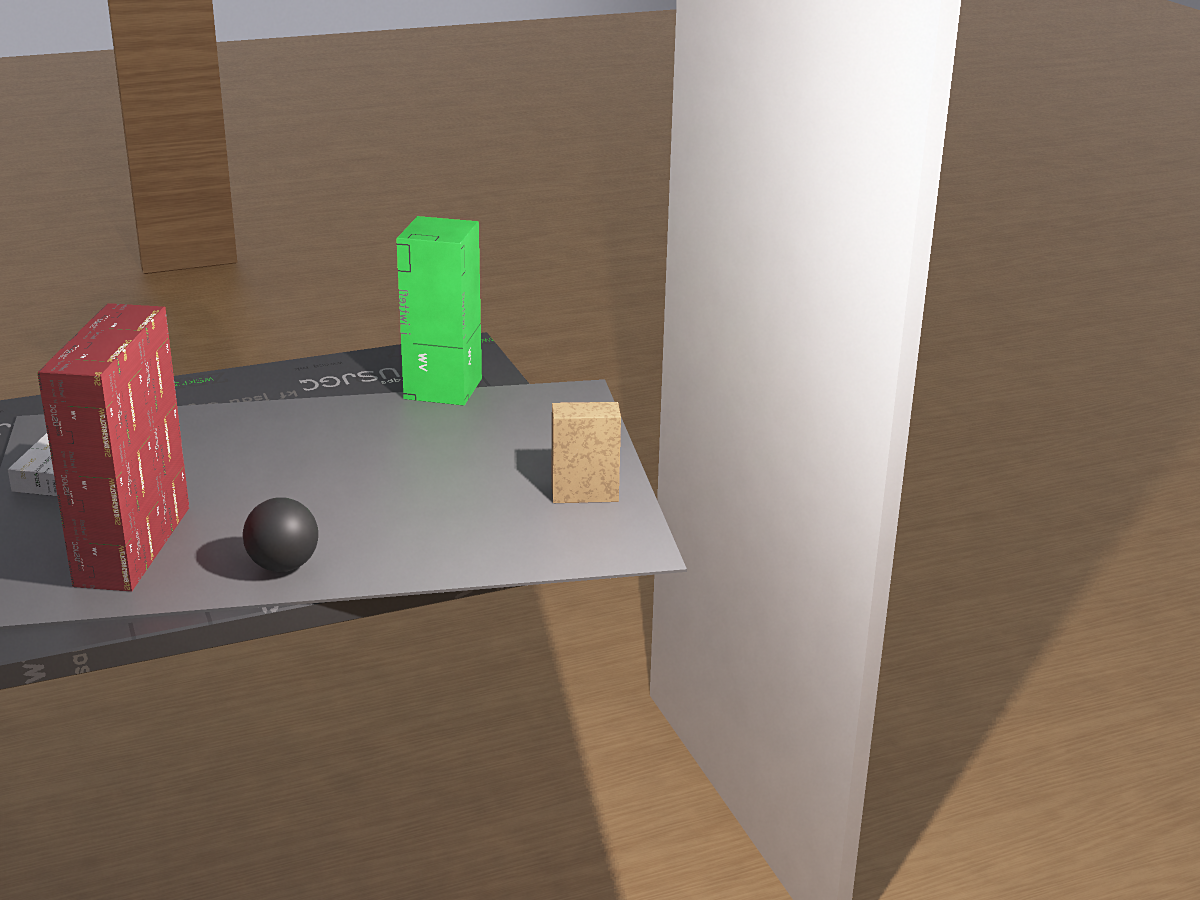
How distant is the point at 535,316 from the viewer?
3528 mm

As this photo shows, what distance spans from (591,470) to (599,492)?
2.6cm

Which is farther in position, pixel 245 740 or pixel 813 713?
pixel 245 740

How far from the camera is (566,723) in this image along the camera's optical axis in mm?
2228

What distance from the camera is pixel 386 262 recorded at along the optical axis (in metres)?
3.807

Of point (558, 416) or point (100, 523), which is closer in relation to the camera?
point (100, 523)

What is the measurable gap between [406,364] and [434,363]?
0.032m

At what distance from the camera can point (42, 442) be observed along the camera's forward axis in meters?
1.578

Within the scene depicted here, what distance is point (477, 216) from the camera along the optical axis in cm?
411.1

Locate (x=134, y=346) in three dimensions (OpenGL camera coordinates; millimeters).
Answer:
(-400, 89, -1355)

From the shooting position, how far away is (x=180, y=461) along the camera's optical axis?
148.5 cm

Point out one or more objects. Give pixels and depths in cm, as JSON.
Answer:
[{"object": "box", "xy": [585, 452], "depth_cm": 151.4}]

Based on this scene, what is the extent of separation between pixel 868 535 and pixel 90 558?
75.4 cm

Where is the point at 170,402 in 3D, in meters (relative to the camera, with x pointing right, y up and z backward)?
(-0.395, 0.044, -1.449)

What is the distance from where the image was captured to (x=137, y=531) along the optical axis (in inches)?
54.71

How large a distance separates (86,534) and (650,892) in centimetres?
89.6

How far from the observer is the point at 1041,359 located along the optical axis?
3367 millimetres

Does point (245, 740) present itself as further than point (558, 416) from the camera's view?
Yes
